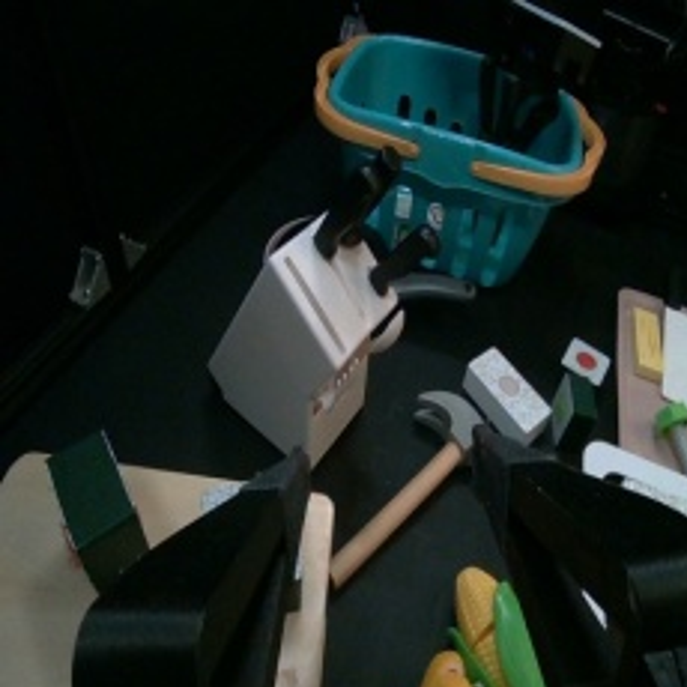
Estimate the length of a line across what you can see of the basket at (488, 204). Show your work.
Actual size: about 24.2 cm
Opposite edges: (315, 99), (552, 205)
Size in the image = sqrt((552 - 315)^2 + (205 - 99)^2) = 260 px
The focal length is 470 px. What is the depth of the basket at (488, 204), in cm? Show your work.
Distance = focal length * actual size / size in the image = 470 * 24.2 / 260 = 43.7 cm
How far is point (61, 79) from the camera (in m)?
0.35
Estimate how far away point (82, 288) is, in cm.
41.5
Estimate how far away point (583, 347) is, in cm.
48.6
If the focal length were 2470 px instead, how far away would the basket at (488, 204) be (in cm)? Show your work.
Distance = focal length * actual size / size in the image = 2470 * 24.2 / 260 = 229.9 cm
